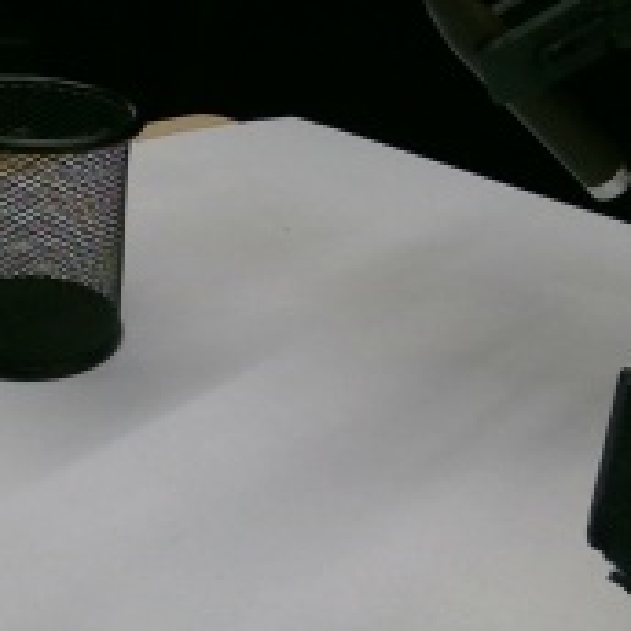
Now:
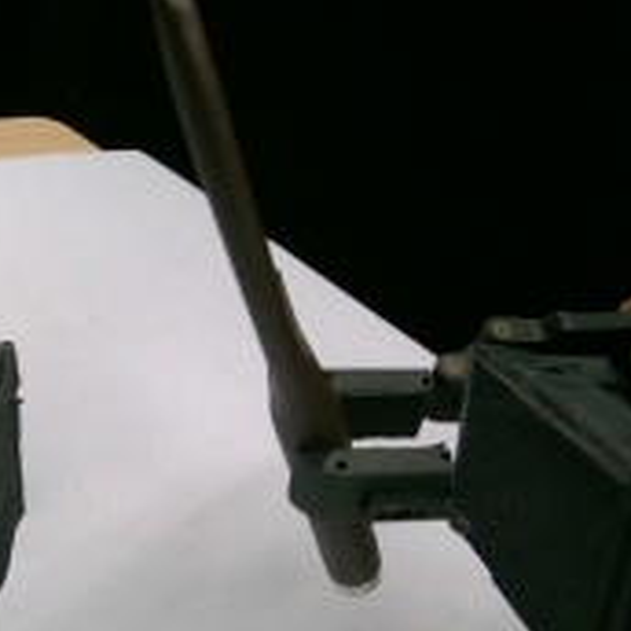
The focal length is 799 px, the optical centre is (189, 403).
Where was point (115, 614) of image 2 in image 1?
[360, 422]
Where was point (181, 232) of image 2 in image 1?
[345, 164]
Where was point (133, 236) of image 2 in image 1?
[305, 172]
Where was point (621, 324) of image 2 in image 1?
moved
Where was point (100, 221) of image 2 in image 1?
[272, 166]
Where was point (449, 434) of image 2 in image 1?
out of view
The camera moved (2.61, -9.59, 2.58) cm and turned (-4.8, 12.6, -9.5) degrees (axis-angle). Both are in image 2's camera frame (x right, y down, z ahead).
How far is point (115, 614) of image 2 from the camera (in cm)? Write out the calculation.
In image 1: (360, 422)
Lens distortion: small
Corrected for the turn = (360, 422) rotated by (4.8, -12.6, 9.5) degrees = (183, 368)
Disparity in y = 368 - 614 = -246 px
Pixels from centre = 368 - 403 = -35 px
Depth = (focal length * move down - pixels from centre * move ahead) / disparity = (799 * (-9.59) - (-35) * 2.58) / (-246) = (-7662.41 - (-90.3)) / (-246) = -7572.11 / (-246) = 30.8 cm
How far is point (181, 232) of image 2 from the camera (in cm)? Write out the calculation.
In image 1: (345, 164)
Lens distortion: small
Corrected for the turn = (345, 164) rotated by (4.8, -12.6, 9.5) degrees = (213, 111)
Disparity in y = 111 - 232 = -121 px
Pixels from centre = 111 - 403 = -292 px
Depth = (focal length * move down - pixels from centre * move ahead) / disparity = (799 * (-9.59) - (-292) * 2.58) / (-121) = (-7662.41 - (-753.36)) / (-121) = -6909.05 / (-121) = 57.1 cm
